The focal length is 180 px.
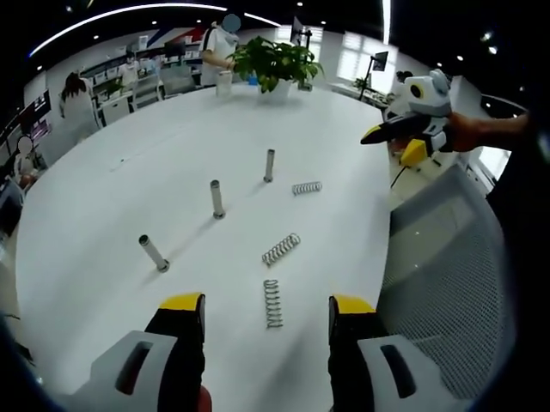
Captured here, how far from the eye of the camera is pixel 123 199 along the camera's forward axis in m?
0.25

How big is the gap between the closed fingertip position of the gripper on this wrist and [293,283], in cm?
8.0

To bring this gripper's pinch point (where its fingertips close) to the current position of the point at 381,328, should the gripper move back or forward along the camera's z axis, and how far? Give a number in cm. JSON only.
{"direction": "back", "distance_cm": 5.4}

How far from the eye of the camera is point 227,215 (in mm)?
247

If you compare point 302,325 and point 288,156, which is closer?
point 302,325

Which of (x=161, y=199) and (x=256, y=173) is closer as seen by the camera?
(x=161, y=199)

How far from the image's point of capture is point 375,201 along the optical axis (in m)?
0.31

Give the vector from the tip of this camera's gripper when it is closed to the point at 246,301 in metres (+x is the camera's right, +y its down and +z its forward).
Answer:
(-0.029, 0.033, 0.055)

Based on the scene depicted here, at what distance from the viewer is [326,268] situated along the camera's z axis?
0.21m

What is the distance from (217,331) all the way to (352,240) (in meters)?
0.21

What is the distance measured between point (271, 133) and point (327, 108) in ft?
1.80

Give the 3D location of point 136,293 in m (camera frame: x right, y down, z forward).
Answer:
(-0.156, 0.093, 0.153)

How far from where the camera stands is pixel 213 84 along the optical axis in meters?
1.22

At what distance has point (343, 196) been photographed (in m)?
0.30

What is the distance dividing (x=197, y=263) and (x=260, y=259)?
7.5 cm

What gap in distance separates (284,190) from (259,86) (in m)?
0.62

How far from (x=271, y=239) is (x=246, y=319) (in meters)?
0.10

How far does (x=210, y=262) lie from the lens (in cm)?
19.7

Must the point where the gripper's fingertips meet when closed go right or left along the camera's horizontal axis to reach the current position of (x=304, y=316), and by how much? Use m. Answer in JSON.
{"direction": "right", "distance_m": 0.032}

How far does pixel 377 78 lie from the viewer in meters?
2.45

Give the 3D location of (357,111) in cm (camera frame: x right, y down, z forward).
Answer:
(55.0, -64.6, 91.5)

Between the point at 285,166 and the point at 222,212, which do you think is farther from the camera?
the point at 285,166

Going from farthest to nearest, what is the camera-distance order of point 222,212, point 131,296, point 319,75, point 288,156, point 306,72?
point 319,75, point 306,72, point 288,156, point 222,212, point 131,296

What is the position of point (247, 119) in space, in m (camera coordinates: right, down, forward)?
(-0.075, -0.299, 0.520)

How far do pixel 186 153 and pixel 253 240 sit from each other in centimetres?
26.9

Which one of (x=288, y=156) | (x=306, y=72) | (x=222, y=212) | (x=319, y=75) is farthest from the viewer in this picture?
(x=319, y=75)

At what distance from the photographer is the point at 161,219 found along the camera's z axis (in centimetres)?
23.0
